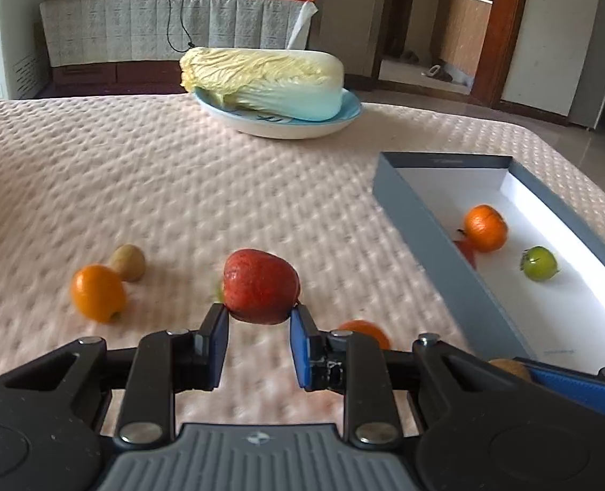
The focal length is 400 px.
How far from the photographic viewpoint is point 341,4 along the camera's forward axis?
1.84m

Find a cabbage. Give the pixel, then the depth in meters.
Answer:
[261,82], 0.415 meters

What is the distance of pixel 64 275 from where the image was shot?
0.23 m

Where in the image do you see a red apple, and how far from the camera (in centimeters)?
[260, 294], 14.6 centimeters

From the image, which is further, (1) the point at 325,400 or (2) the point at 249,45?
(2) the point at 249,45

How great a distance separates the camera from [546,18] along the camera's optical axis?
6.700 ft

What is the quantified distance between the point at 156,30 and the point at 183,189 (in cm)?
149.3

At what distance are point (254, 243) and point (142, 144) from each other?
7.38 inches

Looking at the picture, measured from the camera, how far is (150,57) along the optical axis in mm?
1505

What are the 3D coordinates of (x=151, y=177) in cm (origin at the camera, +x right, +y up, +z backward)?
(-13.3, 5.9, -33.0)

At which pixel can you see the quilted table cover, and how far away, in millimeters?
[101,186], 310 millimeters

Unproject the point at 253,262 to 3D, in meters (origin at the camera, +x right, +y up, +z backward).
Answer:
(-0.019, -0.007, -0.151)

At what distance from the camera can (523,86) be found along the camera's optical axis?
7.848ft

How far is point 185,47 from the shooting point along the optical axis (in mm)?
1509

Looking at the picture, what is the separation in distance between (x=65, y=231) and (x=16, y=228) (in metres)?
0.04

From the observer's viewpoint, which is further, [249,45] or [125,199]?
[249,45]

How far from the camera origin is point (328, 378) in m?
0.11

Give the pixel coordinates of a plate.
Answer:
(288,125)

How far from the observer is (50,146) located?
0.35 metres

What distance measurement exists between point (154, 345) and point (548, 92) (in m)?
3.26

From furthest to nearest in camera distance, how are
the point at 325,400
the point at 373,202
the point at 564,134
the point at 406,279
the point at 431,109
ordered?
1. the point at 564,134
2. the point at 431,109
3. the point at 373,202
4. the point at 406,279
5. the point at 325,400
